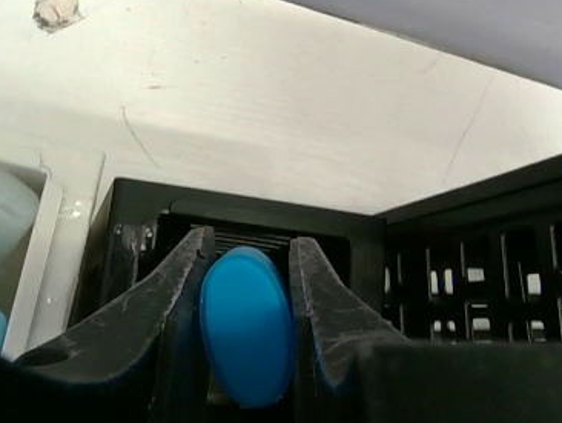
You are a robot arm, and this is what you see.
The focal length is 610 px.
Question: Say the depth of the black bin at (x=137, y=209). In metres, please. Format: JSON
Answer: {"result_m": 0.207}

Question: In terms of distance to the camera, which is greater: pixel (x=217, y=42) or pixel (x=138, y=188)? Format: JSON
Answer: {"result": "pixel (x=217, y=42)"}

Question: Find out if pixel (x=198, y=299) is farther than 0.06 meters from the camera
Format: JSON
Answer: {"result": true}

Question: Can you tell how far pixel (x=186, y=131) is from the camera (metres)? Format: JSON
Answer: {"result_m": 0.355}

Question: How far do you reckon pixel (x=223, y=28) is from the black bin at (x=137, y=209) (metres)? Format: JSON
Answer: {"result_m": 0.204}

